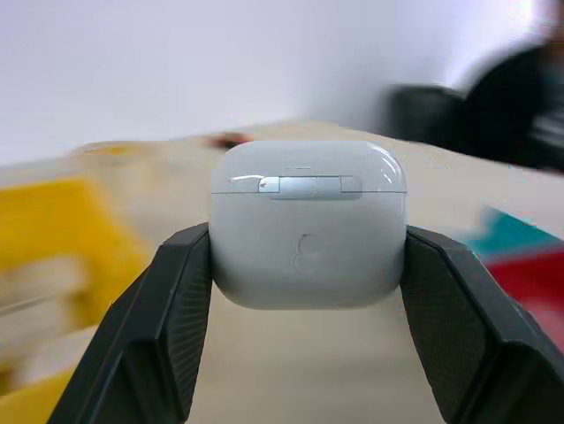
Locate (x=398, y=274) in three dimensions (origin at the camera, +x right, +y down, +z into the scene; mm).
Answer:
(30, 16, 90)

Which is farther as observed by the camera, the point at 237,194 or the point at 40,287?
the point at 40,287

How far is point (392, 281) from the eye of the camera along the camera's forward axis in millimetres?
89

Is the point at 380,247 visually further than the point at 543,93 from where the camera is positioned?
No

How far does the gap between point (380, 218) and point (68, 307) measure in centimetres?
21.3

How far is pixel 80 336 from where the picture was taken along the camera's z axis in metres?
0.191

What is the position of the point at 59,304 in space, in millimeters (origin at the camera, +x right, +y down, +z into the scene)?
(-141, 58, 217)

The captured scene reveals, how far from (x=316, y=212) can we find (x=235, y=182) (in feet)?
0.072

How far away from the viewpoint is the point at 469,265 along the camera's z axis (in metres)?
0.071

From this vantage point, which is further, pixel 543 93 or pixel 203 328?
pixel 543 93

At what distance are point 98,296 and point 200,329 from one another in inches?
7.20

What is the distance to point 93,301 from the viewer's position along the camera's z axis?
0.738 ft

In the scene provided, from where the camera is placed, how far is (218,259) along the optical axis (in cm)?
9.2

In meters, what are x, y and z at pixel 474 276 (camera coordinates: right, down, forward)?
(0.038, 0.013, 0.068)

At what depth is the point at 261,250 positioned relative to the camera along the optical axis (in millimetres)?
89

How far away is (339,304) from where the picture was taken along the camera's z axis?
9.2 cm

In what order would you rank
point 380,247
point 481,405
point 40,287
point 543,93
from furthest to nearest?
point 543,93
point 40,287
point 380,247
point 481,405

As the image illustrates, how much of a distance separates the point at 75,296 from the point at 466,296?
0.240m

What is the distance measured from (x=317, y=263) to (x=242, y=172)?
3.0 cm

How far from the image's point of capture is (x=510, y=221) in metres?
0.314

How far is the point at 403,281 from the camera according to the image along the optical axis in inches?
3.74

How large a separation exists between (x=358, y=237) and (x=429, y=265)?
18 mm

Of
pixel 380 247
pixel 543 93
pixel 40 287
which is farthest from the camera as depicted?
pixel 543 93
